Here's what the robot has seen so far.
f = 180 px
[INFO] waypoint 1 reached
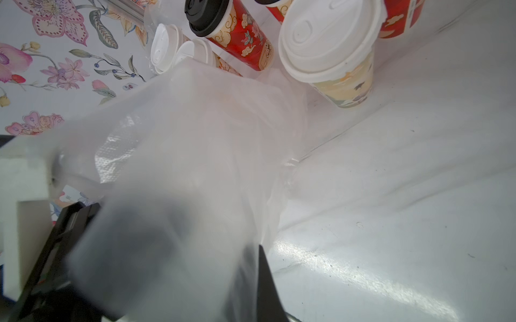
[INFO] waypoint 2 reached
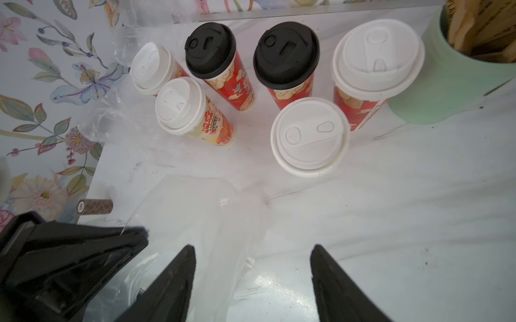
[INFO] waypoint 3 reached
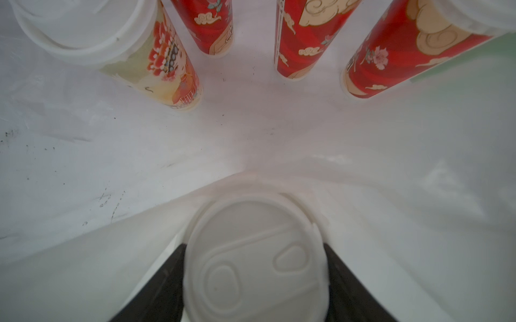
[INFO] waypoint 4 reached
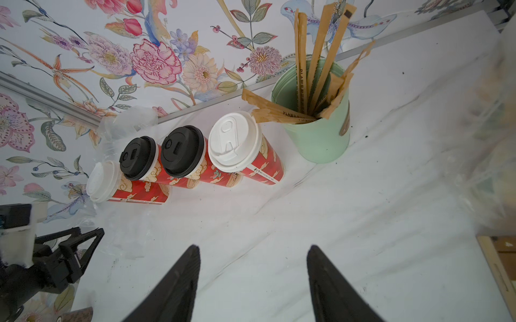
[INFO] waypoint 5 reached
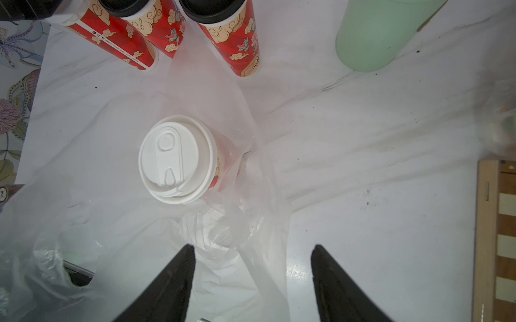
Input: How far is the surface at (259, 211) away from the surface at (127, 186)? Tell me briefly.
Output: roughly 301mm
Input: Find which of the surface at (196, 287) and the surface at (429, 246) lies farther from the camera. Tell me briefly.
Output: The surface at (196, 287), I'd say.
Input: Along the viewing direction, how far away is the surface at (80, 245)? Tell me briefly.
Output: Estimated at 415mm.
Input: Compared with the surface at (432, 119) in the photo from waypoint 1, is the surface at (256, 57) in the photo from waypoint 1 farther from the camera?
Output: yes
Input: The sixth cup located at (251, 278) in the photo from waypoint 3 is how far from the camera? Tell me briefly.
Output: Its depth is about 80mm.
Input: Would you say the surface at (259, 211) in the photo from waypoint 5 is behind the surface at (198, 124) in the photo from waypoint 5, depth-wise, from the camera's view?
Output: yes
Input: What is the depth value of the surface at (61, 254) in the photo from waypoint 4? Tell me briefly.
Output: The camera is 296mm from the surface at (61, 254) in the photo from waypoint 4.
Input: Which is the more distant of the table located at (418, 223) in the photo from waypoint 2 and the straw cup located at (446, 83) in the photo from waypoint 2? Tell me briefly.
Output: The table.
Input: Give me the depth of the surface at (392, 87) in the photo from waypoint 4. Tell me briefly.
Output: Estimated at 349mm.
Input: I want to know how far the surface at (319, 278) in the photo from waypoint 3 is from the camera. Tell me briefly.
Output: It's roughly 74mm from the lens.
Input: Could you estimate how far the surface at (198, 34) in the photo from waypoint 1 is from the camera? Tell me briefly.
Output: It's about 285mm away.
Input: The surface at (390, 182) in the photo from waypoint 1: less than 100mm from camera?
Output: no
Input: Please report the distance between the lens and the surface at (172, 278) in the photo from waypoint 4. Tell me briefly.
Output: Around 72mm.
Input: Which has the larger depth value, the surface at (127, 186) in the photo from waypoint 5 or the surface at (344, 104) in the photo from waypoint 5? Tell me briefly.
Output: My answer is the surface at (127, 186) in the photo from waypoint 5.
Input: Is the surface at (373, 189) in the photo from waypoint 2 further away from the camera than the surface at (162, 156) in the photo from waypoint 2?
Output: no
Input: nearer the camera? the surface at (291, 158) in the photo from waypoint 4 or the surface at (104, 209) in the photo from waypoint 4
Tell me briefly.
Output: Pretty sure it's the surface at (291, 158) in the photo from waypoint 4.
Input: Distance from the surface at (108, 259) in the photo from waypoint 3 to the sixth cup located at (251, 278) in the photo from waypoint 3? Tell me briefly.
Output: I get 297mm.
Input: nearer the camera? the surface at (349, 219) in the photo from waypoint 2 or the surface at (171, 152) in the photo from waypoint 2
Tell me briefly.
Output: the surface at (349, 219) in the photo from waypoint 2
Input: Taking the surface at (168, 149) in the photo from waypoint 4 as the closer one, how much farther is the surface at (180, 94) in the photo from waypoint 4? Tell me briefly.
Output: Looks like 307mm.
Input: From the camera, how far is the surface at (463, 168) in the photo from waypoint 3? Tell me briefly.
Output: Approximately 261mm.
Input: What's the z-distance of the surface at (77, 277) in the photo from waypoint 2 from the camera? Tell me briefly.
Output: Estimated at 146mm.
